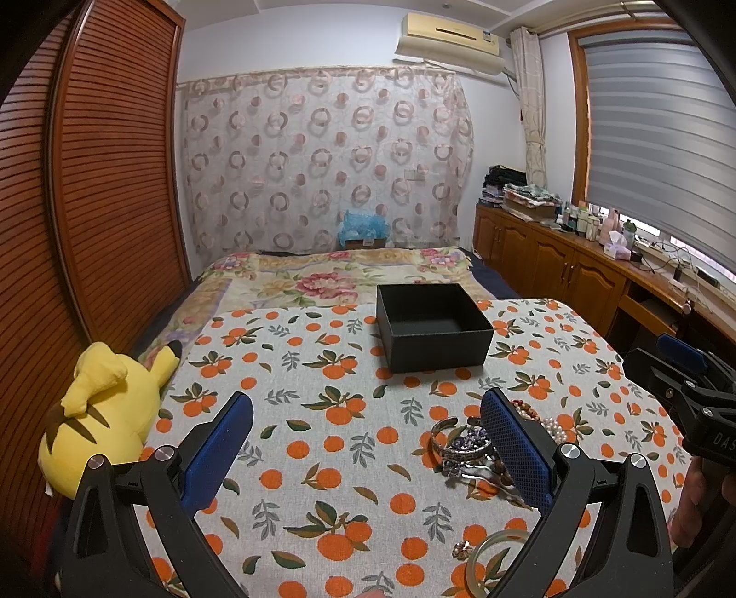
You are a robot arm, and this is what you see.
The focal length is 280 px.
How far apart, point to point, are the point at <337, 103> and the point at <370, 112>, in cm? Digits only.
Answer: 25.8
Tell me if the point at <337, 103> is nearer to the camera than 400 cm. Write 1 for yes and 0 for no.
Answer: 1
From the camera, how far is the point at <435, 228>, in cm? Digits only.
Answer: 219.2
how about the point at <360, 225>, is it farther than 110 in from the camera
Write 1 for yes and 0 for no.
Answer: 0
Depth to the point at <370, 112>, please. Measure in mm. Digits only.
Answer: 1723
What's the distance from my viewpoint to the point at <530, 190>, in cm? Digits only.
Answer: 157.0
